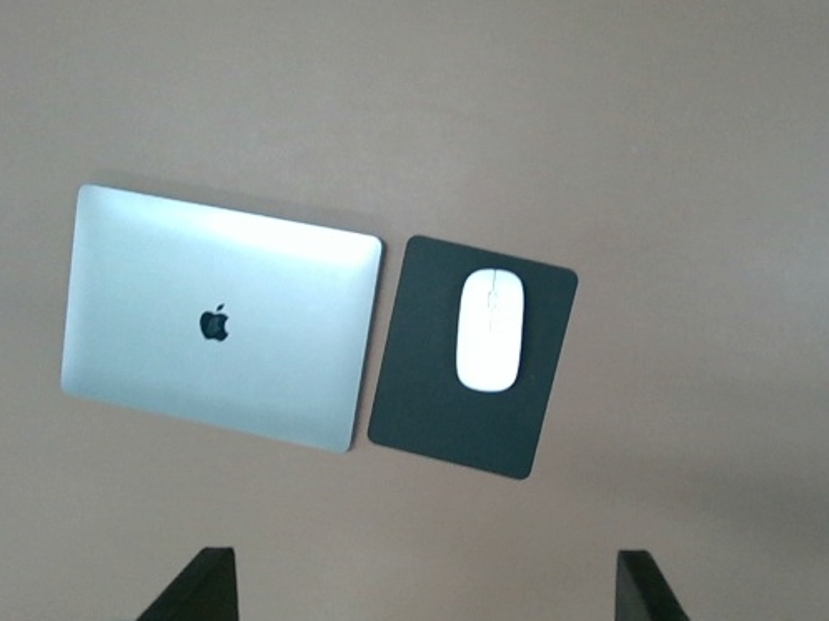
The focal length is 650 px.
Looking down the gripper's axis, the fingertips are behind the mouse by 43 cm.
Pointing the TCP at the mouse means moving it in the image up.
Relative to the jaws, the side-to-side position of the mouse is 3 cm to the right.
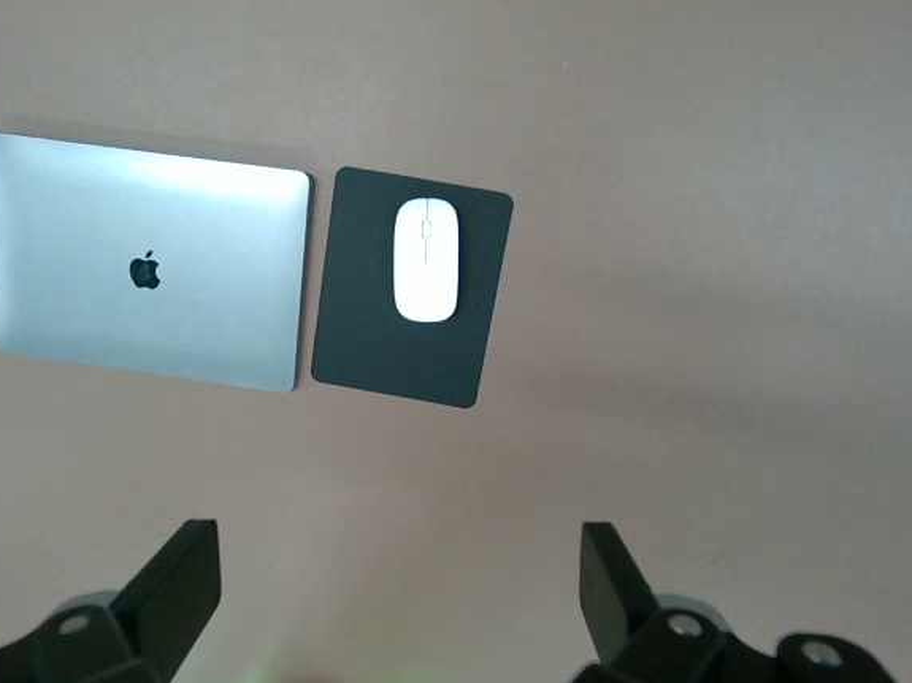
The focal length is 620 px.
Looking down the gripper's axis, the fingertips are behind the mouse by 39 cm.
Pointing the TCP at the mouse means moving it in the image up.
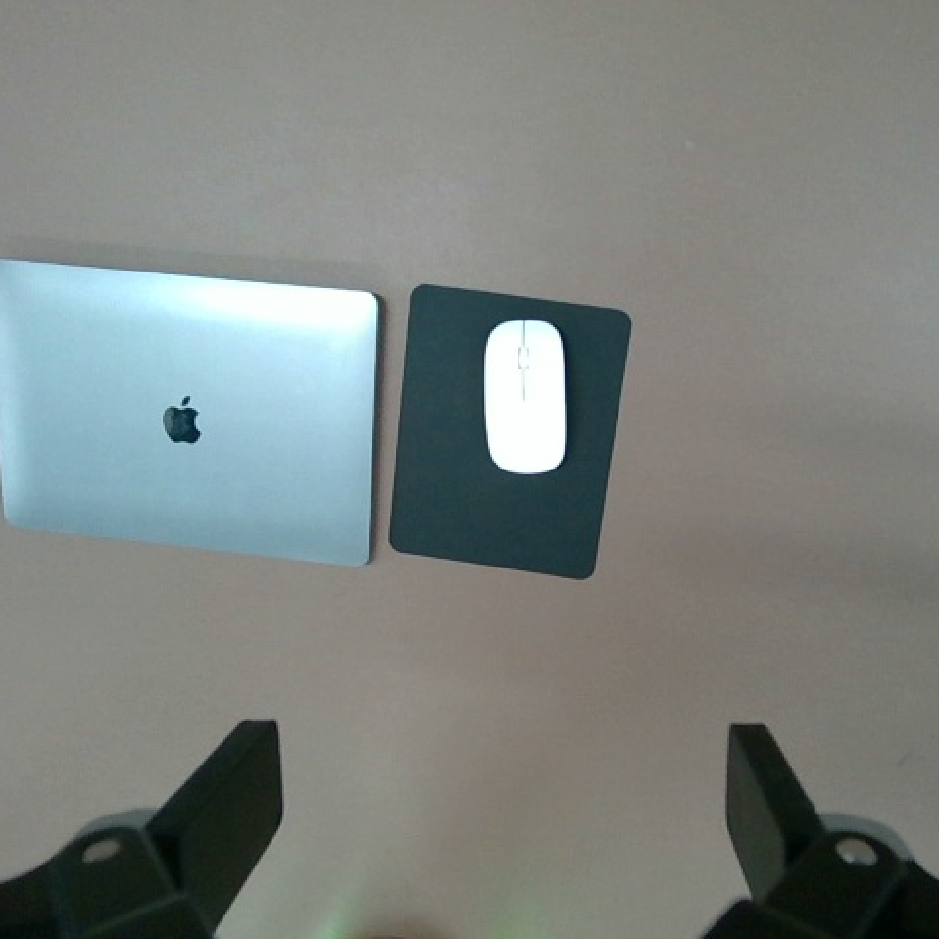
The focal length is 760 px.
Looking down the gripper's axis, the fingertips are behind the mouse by 39 cm.
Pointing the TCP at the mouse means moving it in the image up.
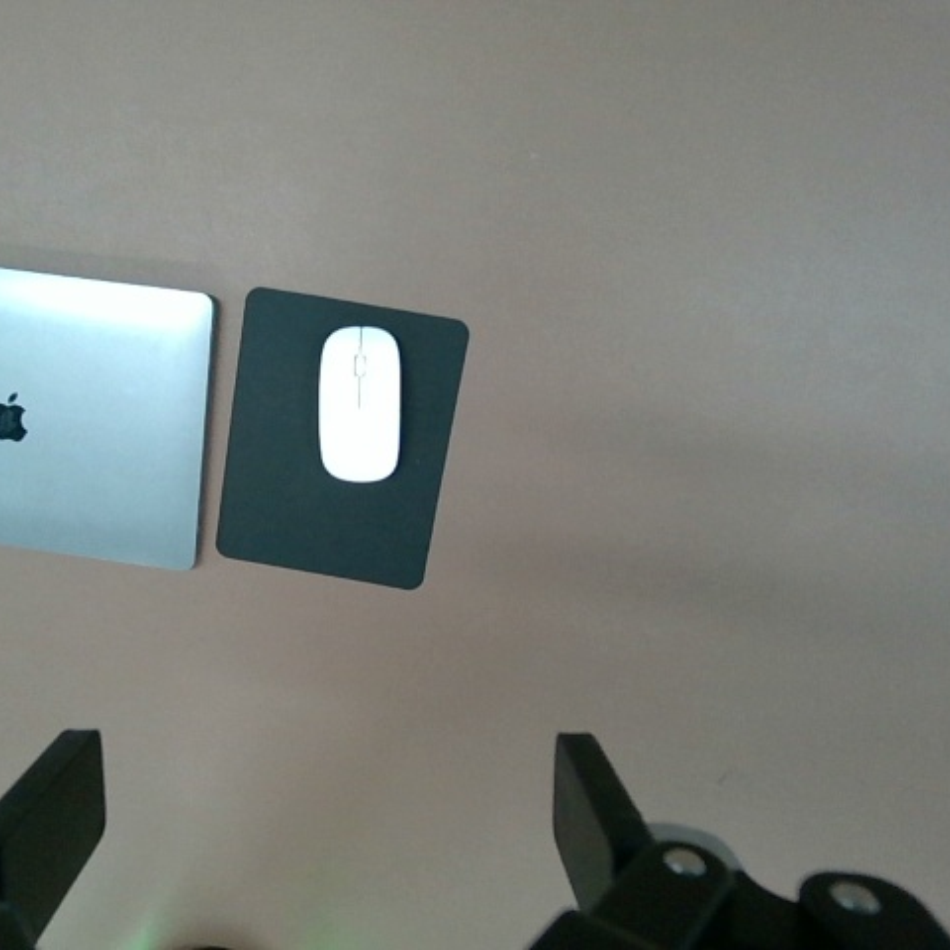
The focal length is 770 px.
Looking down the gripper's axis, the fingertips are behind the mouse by 39 cm.
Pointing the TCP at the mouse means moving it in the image up.
